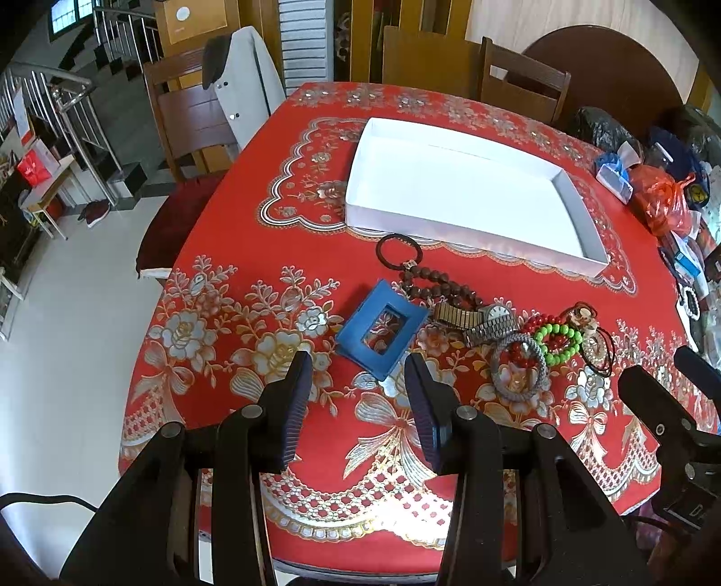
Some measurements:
[request] Depth-wise, which is further back, the empty white tray located at 581,216 or the metal watch located at 489,320?
[reply] the empty white tray
[request] Taking 20 inches as the threshold, is the blue rectangular hair clip located at 383,333 beyond it from the camera?
[reply] nope
[request] Which of the jacket located at 243,81 or the spot at 308,317 is the shorter distance from the camera?
[reply] the spot at 308,317
[request] Check if the spot at 465,104 is closer to camera than the spot at 382,453.
[reply] nope
[request] If I'm looking through this camera, how far away is the spot at 126,357?
[reply] 36.7 inches
[request] The spot at 457,111: how much farther than the spot at 385,531?
[reply] 12.7 inches
[request] Guess how far the spot at 546,405 is from the lens.
[reply] 7.8 inches
